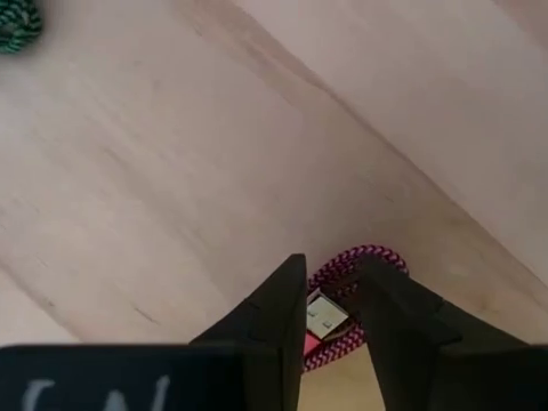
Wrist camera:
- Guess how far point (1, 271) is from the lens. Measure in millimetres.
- 153 millimetres
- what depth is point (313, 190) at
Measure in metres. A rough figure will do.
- 0.12 metres
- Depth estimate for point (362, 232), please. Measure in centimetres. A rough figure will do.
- 11 centimetres
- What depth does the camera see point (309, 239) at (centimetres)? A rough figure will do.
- 12 centimetres
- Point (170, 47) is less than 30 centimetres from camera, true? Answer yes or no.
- yes
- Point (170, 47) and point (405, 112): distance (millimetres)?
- 74 millimetres
